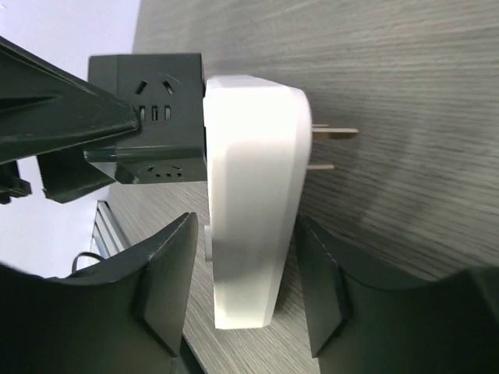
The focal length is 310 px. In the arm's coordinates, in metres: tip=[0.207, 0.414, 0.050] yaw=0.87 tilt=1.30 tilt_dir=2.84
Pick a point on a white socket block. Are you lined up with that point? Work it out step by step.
White socket block: at (257, 118)
Going straight down, the gripper lands at: (294, 227)
Error right in the picture ≈ 0.053 m, after correcting for the viewing angle (in raw pixels, the point is left of the landing spot)
Error up in the picture ≈ 0.026 m
Picture right, in the arm's axes = (cos(yaw), sin(yaw)) = (cos(0.87), sin(0.87)) = (0.645, 0.764)
Picture up, in the arm's axes = (-sin(yaw), cos(yaw)) = (-0.764, 0.645)
Move = error right · picture right + error up · picture up = 0.053 · (0.645, 0.764) + 0.026 · (-0.764, 0.645) = (0.014, 0.057) m
Target = tip + move = (0.207, 0.414) + (0.014, 0.057) = (0.221, 0.471) m
Distance to move = √(0.014² + 0.057²) = 0.059 m
Lined up (within 0.02 m)? 0.059 ≥ 0.02, so no
